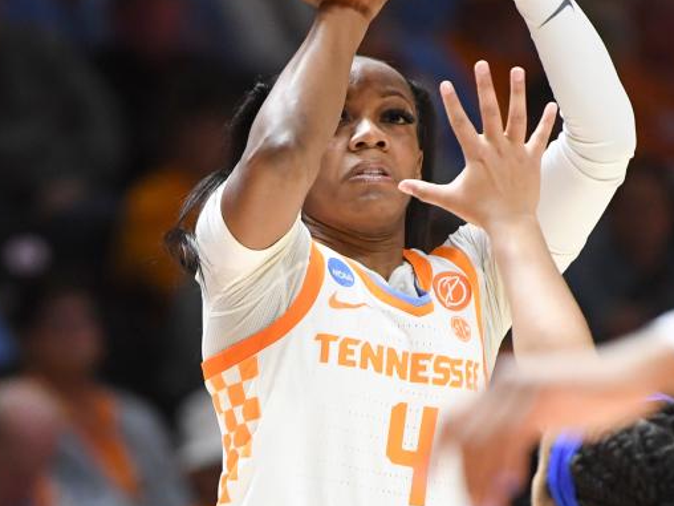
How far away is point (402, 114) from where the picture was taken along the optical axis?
7.71m

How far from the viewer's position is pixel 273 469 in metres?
7.02

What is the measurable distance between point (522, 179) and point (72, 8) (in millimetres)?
11327

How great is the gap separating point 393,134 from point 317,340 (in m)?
0.66

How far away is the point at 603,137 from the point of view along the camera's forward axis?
7688 mm

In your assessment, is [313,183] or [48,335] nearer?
[313,183]

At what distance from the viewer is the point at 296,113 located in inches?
268

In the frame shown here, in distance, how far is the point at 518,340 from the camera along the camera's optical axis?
5.59 metres

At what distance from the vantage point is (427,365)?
7205 millimetres

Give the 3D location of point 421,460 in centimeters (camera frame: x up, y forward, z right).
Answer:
(-38, 716, 15)

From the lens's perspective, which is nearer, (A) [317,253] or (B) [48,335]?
(A) [317,253]

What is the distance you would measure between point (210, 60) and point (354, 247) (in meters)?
9.06

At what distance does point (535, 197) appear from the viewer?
6.27 meters

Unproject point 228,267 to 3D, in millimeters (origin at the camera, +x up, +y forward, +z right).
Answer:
(-26, 6912, -192)

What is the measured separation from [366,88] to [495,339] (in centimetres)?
56

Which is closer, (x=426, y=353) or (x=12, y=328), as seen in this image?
(x=426, y=353)

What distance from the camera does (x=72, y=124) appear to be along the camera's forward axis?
16.1 m

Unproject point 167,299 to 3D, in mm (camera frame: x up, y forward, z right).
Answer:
(-181, 15184, -659)

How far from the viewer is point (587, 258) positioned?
51.8 feet

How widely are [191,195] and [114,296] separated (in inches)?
302

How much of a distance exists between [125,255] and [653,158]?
3.13 metres
